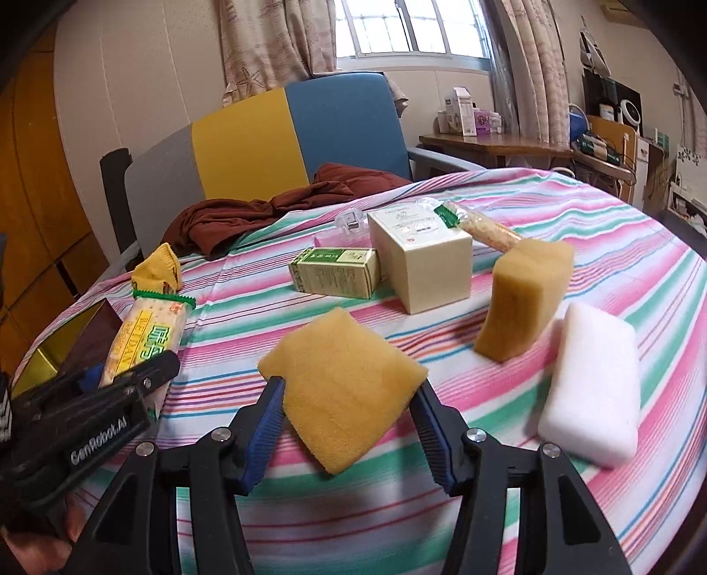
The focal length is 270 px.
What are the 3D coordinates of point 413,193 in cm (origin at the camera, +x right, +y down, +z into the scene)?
(10.1, -17.6, 38.0)

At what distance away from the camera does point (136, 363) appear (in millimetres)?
135

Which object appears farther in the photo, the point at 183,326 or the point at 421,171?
the point at 421,171

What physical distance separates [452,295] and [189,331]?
22.5cm

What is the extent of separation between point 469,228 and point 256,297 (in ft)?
0.635

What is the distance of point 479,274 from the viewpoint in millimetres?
209

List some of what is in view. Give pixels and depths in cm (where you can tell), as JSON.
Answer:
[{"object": "yellow sponge", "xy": [344, 389], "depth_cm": 10.8}, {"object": "green carton", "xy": [336, 272], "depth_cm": 21.0}, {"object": "white foam block", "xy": [591, 384]}, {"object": "cream box", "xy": [419, 261], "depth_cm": 16.6}]

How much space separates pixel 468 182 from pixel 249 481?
48.3 centimetres

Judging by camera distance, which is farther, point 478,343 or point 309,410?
point 478,343

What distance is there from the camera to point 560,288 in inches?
4.60

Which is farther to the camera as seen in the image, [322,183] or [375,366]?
[322,183]

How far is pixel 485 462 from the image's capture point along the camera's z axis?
5.9cm

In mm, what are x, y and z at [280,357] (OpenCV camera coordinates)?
(-32, 23, 127)

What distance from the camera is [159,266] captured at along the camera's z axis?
0.835ft

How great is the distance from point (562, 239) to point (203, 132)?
3.524ft

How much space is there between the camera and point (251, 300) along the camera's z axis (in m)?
0.244

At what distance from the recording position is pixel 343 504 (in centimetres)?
9.5

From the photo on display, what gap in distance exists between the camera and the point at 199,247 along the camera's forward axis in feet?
1.171
